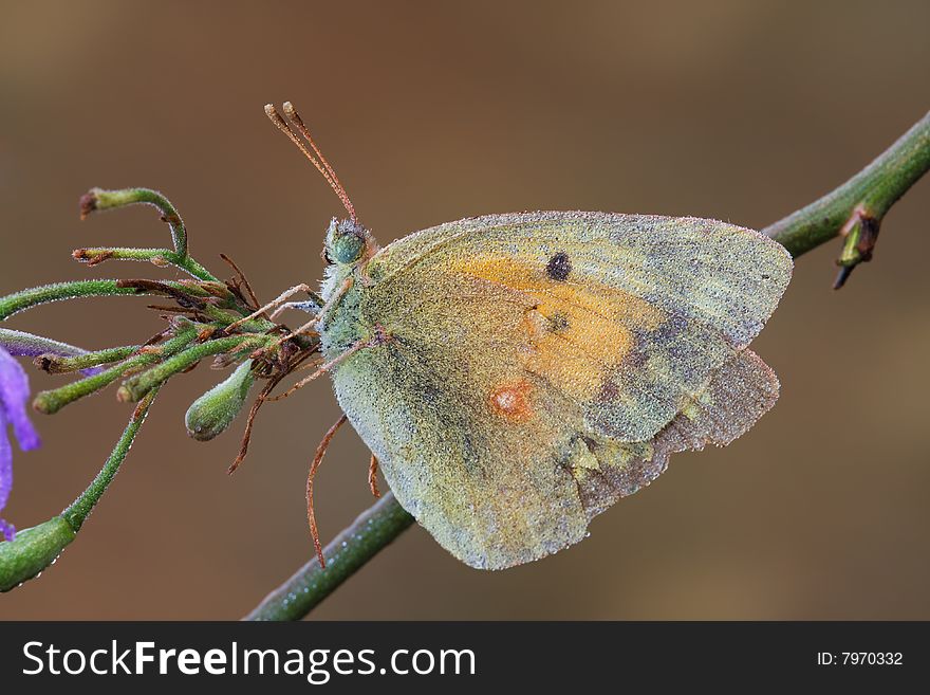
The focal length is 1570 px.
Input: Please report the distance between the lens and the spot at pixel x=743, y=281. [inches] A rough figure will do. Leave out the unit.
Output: 4
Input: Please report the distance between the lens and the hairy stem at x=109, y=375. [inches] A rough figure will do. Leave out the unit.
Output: 3
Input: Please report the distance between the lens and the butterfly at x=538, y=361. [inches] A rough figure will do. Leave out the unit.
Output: 4
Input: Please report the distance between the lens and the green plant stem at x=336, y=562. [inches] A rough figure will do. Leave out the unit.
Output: 4
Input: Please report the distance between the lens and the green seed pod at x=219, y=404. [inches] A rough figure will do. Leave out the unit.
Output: 4
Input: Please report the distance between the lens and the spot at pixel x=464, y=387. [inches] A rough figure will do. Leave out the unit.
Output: 4
